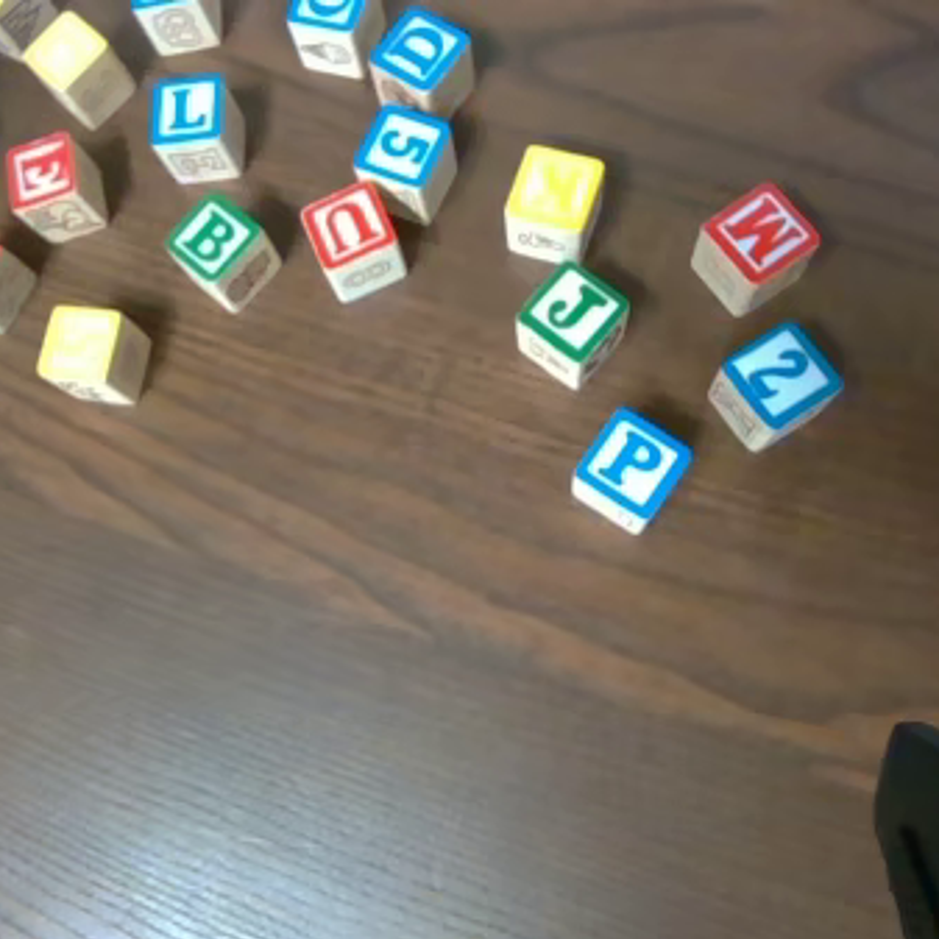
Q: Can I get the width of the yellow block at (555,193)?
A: 3.1cm.
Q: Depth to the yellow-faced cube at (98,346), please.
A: 35.3cm.
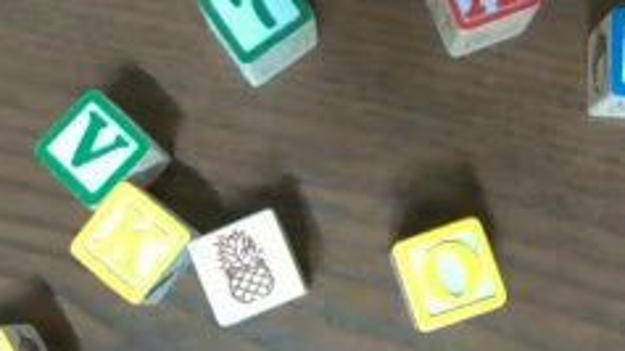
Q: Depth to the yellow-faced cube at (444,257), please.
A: 27.5cm.
